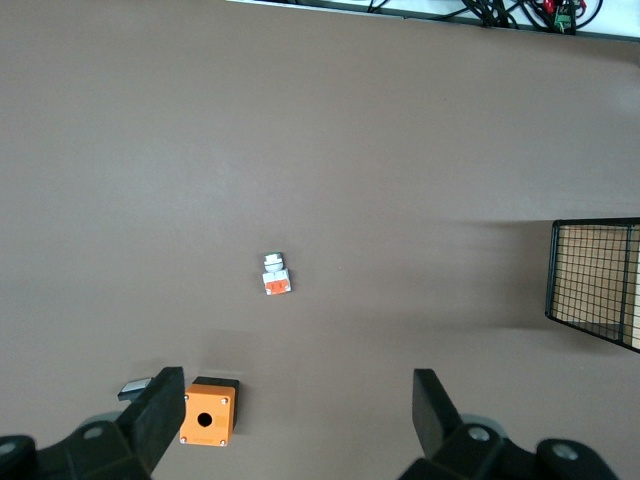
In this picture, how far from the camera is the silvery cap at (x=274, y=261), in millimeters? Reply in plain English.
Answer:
Roughly 595 mm.
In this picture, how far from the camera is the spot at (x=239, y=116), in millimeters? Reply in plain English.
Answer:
Roughly 608 mm.
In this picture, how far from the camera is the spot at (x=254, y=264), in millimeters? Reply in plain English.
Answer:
Roughly 619 mm.
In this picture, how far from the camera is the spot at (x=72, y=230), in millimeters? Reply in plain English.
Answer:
Roughly 615 mm.
